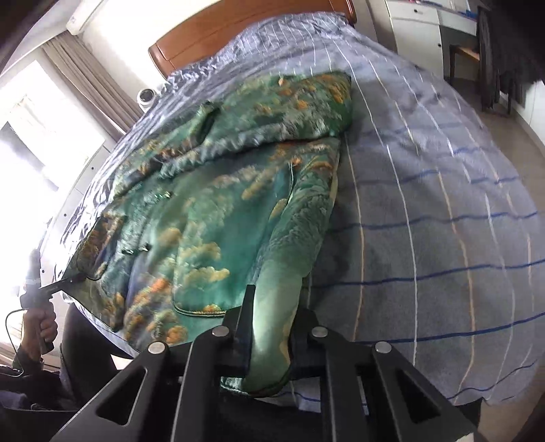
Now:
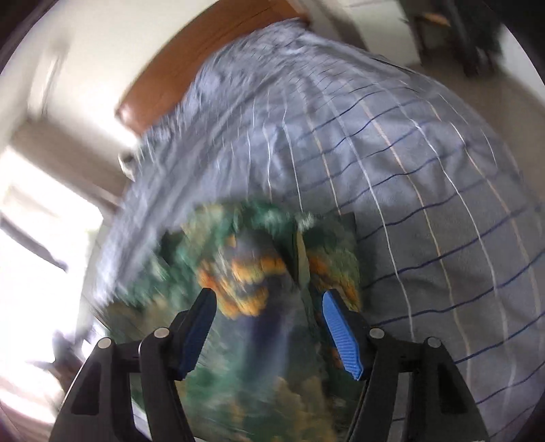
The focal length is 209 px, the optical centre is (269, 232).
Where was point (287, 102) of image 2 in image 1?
[317, 63]
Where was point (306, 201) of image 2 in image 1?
hidden
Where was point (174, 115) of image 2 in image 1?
[206, 63]
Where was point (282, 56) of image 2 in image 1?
[321, 38]
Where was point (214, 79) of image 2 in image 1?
[254, 40]
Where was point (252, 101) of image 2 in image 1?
[286, 59]
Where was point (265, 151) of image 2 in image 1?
hidden
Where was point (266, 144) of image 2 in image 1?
hidden
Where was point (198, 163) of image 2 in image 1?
[228, 89]
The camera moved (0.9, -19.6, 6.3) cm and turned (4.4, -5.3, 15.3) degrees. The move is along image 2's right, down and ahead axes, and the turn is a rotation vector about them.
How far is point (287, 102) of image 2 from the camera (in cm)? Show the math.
In image 1: (317, 63)
Lens distortion: too large to triangulate
Depth ≈ 43.2 cm
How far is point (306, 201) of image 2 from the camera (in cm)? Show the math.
In image 1: hidden, so can't triangulate
Depth ≈ 26.8 cm
